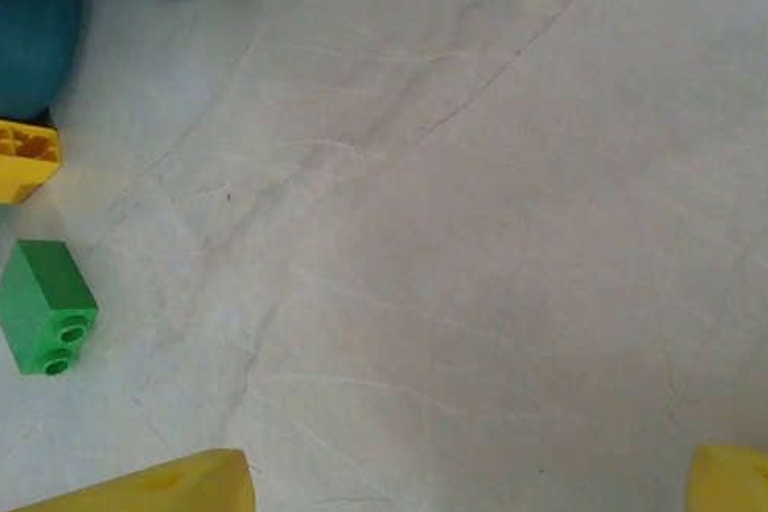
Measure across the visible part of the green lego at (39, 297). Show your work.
True size ≈ 4.7 cm
Edge pixels: (16, 245), (70, 364)
Size in pixels = √((70 − 16)² + (364 − 245)²) = 131 px
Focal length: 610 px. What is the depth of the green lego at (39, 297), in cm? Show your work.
Distance from the camera = focal length × true size ÷ size in pixels = 610 × 4.7 ÷ 131 = 21.9 cm
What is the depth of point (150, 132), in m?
0.200
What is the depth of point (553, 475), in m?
0.118
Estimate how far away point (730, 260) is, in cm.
10.2
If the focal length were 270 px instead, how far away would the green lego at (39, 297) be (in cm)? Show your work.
Distance from the camera = focal length × true size ÷ size in pixels = 270 × 4.7 ÷ 131 = 9.7 cm
